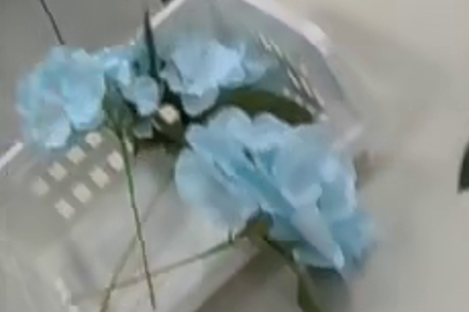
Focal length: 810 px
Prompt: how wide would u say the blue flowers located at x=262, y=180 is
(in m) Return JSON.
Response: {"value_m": 0.088}

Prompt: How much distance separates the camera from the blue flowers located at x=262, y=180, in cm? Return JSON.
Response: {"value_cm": 60.0}

